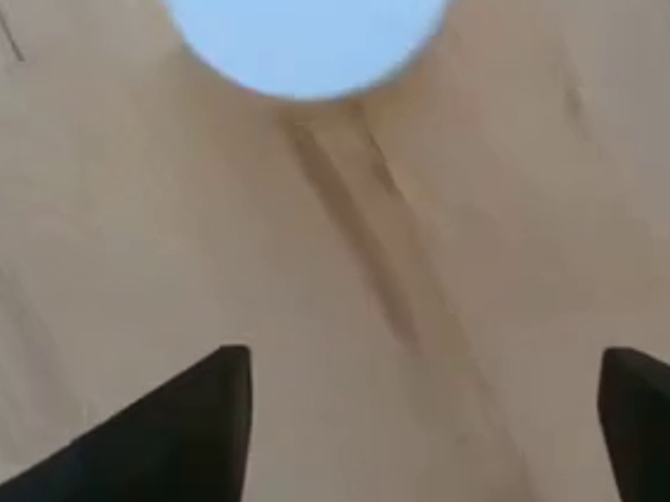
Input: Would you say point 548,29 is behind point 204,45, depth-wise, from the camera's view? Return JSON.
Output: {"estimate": true}
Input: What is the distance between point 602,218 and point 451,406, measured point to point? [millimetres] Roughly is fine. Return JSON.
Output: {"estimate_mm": 58}
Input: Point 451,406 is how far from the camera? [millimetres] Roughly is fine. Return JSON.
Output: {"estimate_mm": 187}
